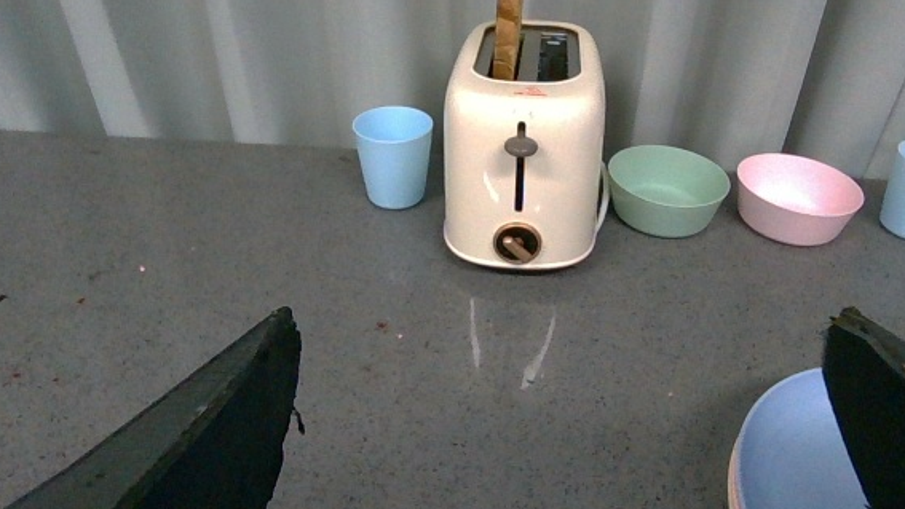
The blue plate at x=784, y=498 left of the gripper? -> no
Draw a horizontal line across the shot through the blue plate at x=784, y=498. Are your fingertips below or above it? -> The fingertips appear above the blue plate at x=784, y=498 in the shot.
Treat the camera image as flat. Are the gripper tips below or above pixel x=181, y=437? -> The gripper tips appear above pixel x=181, y=437 in the camera image.
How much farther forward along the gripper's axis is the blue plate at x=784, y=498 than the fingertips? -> Something like 0.155 m.
